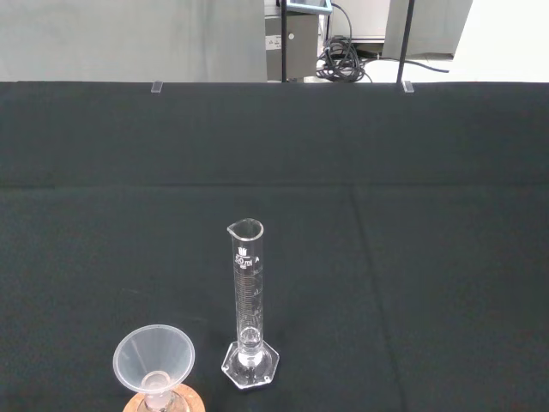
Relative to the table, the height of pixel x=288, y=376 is 0.0 in.
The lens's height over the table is 19.5 in.
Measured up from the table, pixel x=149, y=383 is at 4.2 in.
